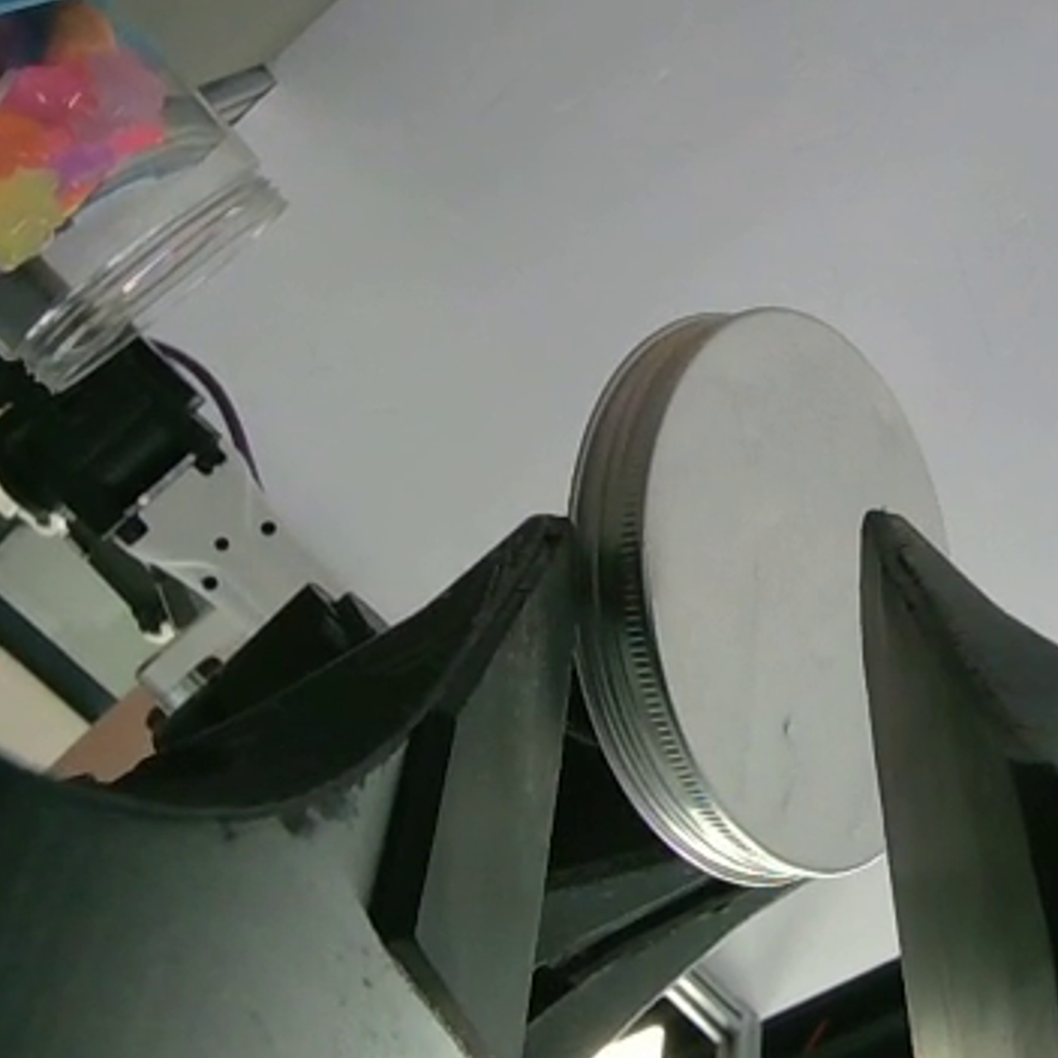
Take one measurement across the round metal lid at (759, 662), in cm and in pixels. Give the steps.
Physical size ≈ 7.5 cm
Opposite edges: (752, 311), (765, 885)
Size in pixels = √((765 − 752)² + (885 − 311)²) = 574 px
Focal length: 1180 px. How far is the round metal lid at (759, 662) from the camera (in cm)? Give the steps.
Depth = focal length × physical size / size in pixels = 1180 × 7.5 / 574 = 15.4 cm
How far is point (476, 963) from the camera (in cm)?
9.3
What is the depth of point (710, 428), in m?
0.154
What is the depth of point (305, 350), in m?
0.897
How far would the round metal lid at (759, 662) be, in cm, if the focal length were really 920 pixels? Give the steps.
Depth = focal length × physical size / size in pixels = 920 × 7.5 / 574 = 12.0 cm
